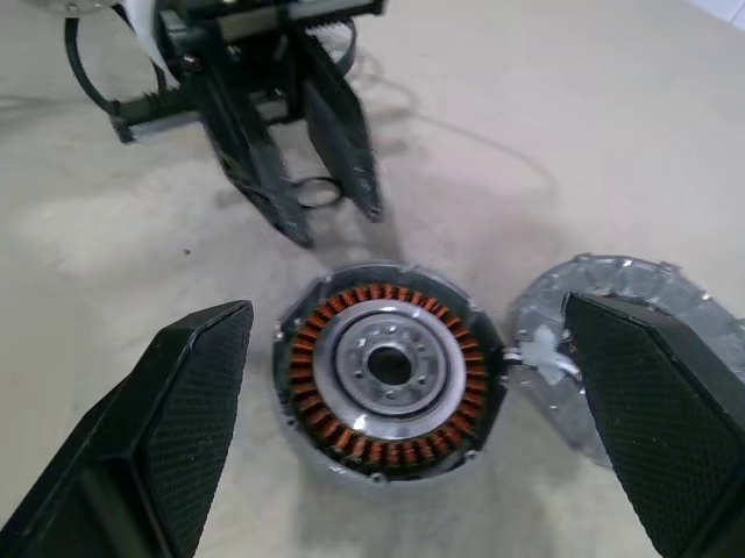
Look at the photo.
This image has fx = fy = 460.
How wide should I open the fingers to get around the motor housing seen at (304, 374)?
Answer: 9.1 centimeters
